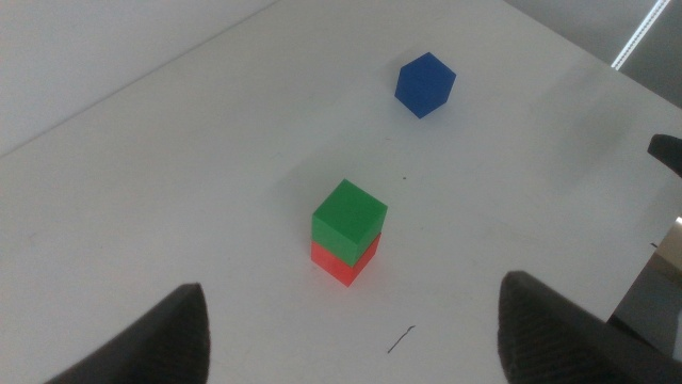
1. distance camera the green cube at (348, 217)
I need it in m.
Approximately 0.428 meters.
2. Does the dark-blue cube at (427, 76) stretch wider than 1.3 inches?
Yes.
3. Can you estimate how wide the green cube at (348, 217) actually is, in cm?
About 5.7 centimeters.
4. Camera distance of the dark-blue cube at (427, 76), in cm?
Roughly 61.1 centimeters from the viewpoint.
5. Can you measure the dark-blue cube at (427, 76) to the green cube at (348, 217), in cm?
Just about 26.9 centimeters.
